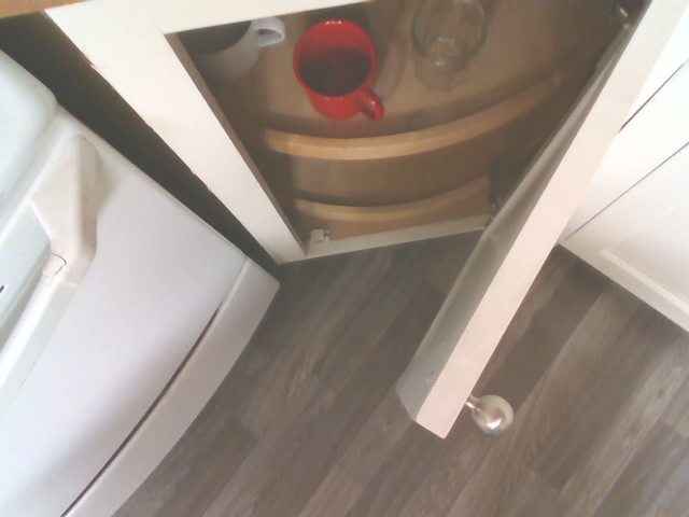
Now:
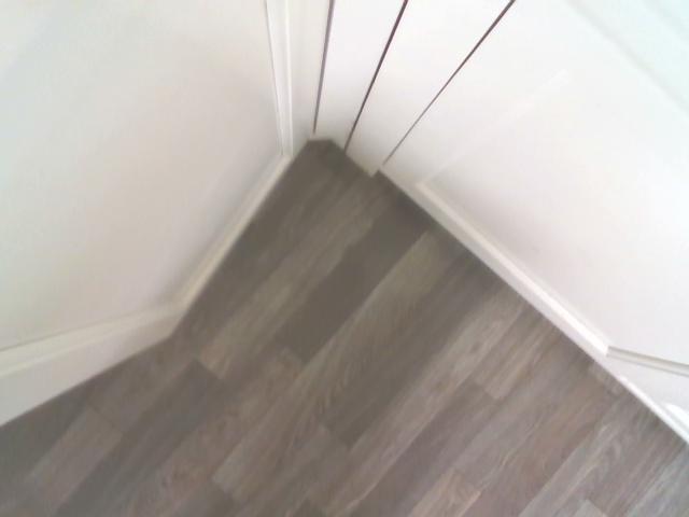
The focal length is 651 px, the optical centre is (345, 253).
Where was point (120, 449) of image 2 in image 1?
[363, 500]
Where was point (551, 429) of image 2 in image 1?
out of view
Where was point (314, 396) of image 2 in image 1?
[522, 445]
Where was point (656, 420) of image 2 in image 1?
out of view
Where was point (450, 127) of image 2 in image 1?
[649, 200]
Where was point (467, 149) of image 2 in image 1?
[663, 215]
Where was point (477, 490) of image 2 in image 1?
out of view
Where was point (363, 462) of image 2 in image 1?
[574, 503]
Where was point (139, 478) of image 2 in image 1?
out of view
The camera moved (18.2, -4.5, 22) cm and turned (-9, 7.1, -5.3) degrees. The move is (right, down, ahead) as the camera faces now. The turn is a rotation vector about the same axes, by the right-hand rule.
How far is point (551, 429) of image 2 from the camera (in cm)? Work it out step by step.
Same point in image 1: out of view, so can't triangulate
Depth ~ 100.2 cm
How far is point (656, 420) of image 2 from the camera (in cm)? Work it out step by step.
Same point in image 1: out of view, so can't triangulate
Depth ~ 101.8 cm
